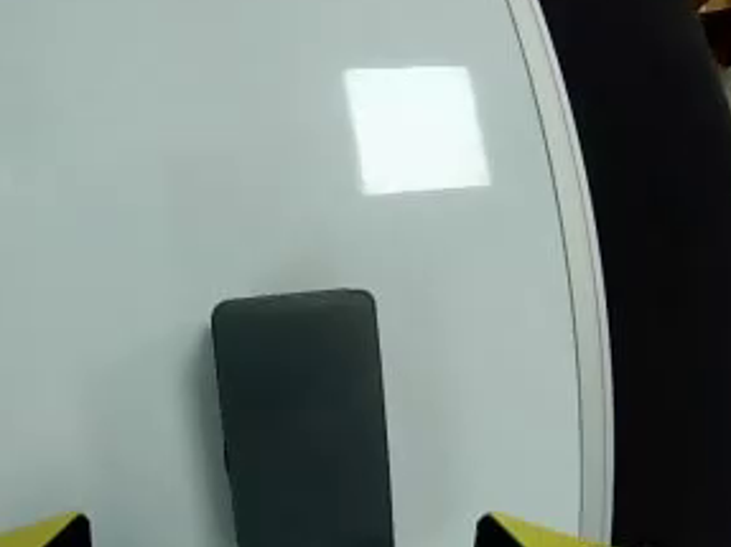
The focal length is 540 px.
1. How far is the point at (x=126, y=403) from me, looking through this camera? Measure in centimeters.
Approx. 17.3 cm.
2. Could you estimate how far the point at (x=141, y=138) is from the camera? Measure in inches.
Approx. 7.3 in.
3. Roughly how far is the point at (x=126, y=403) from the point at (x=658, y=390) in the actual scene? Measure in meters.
Approx. 0.225 m.
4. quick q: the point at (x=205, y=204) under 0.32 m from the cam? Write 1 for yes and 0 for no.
1
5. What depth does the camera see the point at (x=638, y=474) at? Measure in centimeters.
Approx. 21.0 cm.
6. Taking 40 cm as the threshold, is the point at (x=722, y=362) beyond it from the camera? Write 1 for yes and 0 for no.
0
